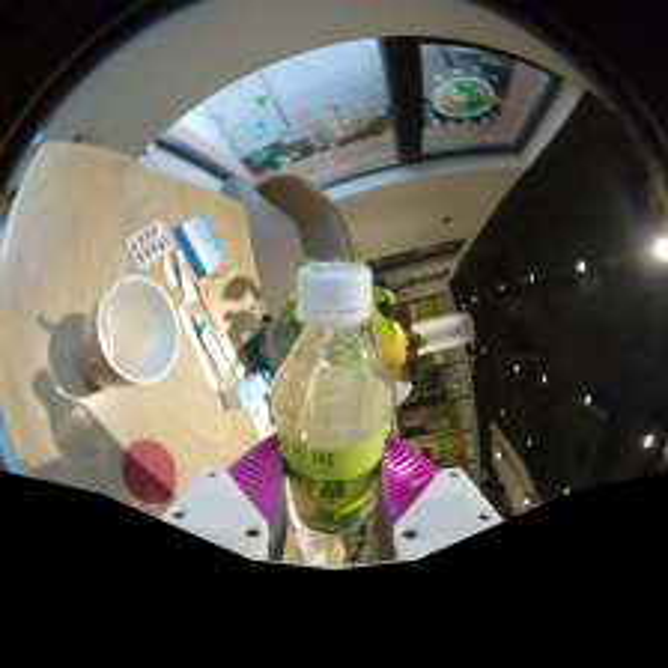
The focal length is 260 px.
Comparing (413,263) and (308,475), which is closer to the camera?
(308,475)

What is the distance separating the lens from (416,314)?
614.5 centimetres

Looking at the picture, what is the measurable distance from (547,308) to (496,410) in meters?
2.905

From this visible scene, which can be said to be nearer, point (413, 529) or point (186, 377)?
point (413, 529)

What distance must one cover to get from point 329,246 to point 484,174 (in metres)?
1.375

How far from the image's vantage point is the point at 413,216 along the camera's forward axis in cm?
223.3

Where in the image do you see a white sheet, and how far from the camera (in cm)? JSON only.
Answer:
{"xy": [150, 243], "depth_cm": 30.1}

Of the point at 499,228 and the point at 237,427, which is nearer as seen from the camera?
the point at 237,427

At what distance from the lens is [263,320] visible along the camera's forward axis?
0.553 meters

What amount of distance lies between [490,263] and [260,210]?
412.2cm

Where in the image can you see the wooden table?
(90, 240)

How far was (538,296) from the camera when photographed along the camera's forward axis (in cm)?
265.7

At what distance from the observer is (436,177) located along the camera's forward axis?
4.988 ft

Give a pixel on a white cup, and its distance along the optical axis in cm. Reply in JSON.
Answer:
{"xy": [138, 326], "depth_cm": 19.7}

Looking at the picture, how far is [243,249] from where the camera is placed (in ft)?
1.884

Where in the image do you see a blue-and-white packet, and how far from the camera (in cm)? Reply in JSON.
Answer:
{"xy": [201, 249], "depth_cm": 38.7}

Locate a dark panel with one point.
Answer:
(574, 299)

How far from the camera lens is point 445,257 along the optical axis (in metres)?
4.454

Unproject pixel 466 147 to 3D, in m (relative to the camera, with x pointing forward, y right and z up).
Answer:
(1.260, 0.900, 1.271)

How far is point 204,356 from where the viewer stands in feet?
1.277

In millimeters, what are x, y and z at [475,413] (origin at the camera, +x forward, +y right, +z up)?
(5548, 3456, -1985)

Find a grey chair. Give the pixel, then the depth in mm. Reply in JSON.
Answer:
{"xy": [299, 216], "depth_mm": 1389}

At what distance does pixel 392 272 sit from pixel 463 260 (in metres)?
1.472
